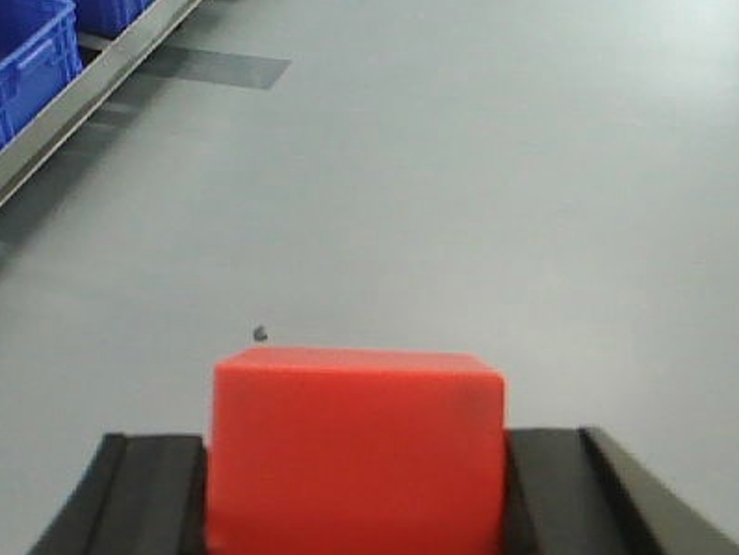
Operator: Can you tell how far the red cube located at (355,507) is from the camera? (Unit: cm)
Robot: The depth is 11.1 cm.
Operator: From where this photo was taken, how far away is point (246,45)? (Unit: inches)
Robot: It's roughly 87.5 in from the lens.
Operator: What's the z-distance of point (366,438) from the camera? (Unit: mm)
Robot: Depth: 111 mm.
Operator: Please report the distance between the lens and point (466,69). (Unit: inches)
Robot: That's 84.6 in.
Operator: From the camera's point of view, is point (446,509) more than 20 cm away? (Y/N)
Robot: N.
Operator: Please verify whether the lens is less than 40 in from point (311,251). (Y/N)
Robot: N.
